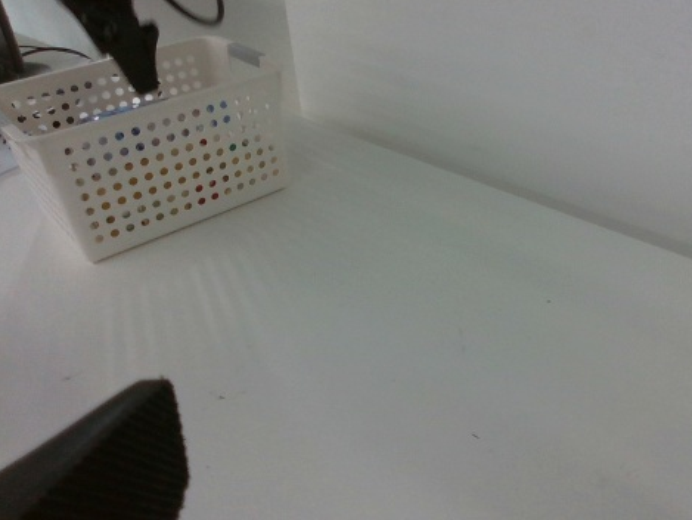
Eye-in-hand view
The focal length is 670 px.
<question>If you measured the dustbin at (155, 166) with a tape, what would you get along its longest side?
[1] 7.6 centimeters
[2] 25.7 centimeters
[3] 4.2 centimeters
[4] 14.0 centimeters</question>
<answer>[2] 25.7 centimeters</answer>
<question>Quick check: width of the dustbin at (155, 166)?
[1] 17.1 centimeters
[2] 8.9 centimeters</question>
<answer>[1] 17.1 centimeters</answer>
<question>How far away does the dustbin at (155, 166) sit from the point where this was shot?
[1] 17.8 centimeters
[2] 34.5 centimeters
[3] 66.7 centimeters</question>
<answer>[3] 66.7 centimeters</answer>
